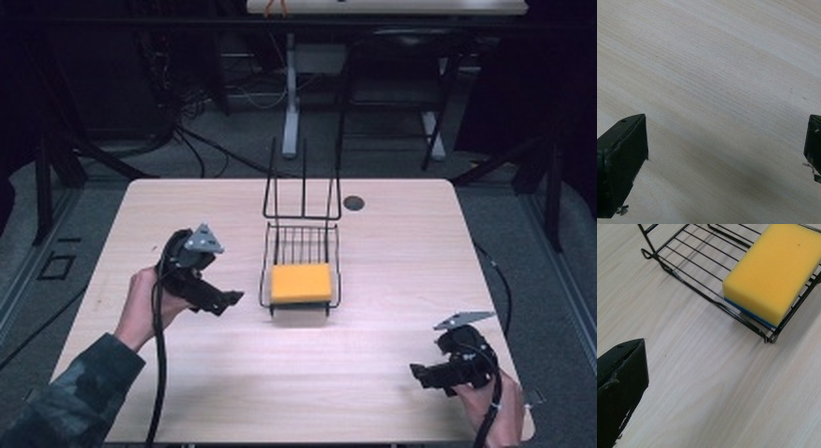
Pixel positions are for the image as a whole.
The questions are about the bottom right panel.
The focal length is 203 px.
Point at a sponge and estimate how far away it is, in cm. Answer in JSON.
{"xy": [776, 268], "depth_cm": 20.7}
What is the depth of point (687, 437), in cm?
21.6
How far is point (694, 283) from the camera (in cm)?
29.3
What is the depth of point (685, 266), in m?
0.307
